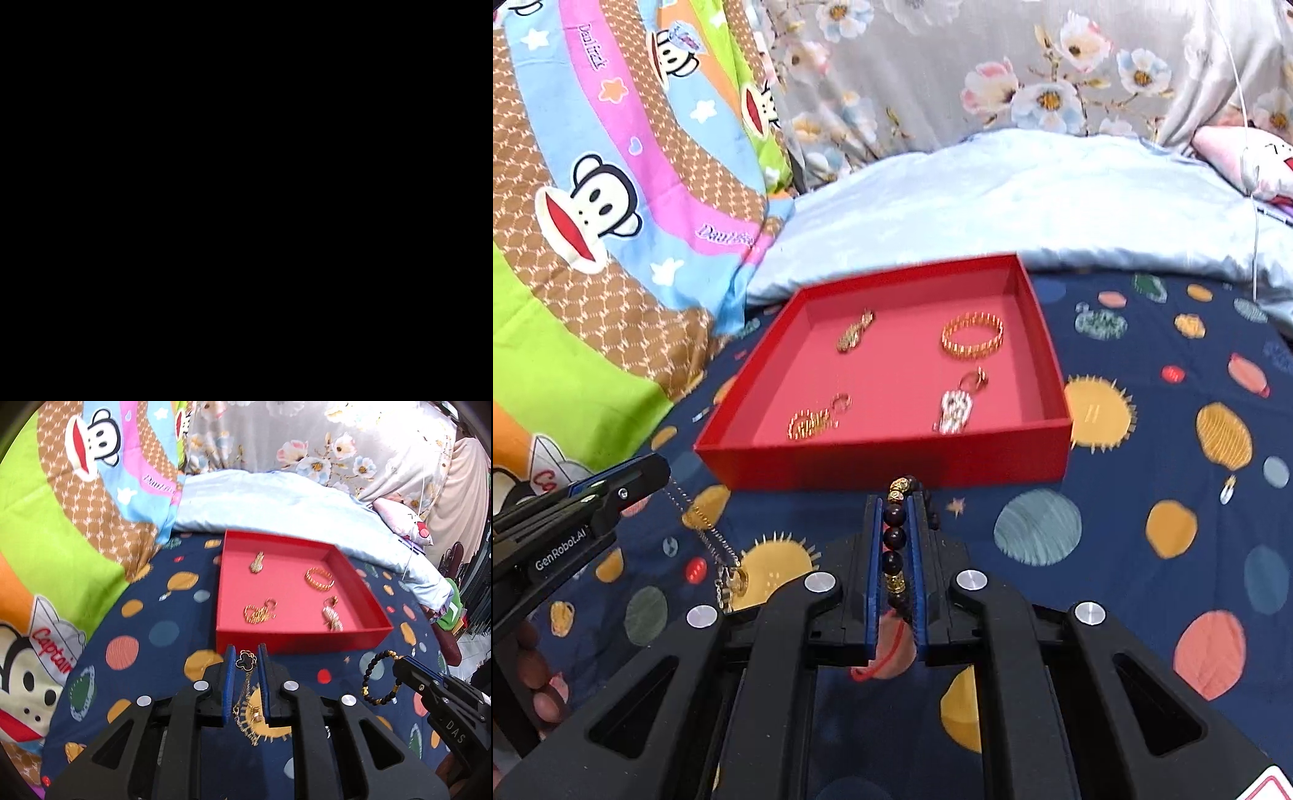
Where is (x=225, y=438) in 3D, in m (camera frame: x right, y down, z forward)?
(-0.120, -0.934, 0.794)

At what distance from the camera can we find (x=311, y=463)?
0.881 metres

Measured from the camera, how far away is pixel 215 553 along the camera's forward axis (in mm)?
376

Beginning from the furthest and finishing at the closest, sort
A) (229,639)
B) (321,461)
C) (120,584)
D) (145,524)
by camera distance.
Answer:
1. (321,461)
2. (145,524)
3. (120,584)
4. (229,639)

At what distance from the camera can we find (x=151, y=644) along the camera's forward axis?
20.9 centimetres

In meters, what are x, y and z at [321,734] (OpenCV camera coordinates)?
(0.024, 0.044, 0.046)

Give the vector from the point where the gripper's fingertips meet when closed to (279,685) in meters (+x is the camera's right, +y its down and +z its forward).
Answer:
(0.016, 0.004, -0.051)

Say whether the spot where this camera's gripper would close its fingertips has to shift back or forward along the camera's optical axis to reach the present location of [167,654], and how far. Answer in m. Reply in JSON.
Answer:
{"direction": "forward", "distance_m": 0.073}

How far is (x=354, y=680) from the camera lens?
0.204 metres

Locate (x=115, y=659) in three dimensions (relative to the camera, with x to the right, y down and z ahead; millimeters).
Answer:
(-160, 72, 184)

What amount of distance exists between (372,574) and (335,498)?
0.734 meters

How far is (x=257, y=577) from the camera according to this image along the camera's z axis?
13.06 inches

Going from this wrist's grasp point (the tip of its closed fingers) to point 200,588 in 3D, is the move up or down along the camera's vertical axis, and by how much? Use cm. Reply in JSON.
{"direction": "up", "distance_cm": 5.5}

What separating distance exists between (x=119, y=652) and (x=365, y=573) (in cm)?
53.7

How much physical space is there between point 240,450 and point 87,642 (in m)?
1.174

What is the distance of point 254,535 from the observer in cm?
36.2

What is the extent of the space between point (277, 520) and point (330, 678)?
15.58 inches

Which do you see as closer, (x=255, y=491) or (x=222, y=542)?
(x=222, y=542)

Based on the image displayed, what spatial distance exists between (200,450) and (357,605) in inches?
45.92

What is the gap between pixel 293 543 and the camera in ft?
1.232

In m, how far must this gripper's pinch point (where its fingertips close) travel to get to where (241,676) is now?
0.084

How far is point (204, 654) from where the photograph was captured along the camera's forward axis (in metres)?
0.212

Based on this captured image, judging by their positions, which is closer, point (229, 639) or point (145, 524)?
point (229, 639)

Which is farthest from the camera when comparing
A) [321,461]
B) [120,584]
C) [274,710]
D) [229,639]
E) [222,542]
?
[321,461]

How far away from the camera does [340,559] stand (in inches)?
13.83

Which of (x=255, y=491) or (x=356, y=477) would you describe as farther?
(x=356, y=477)
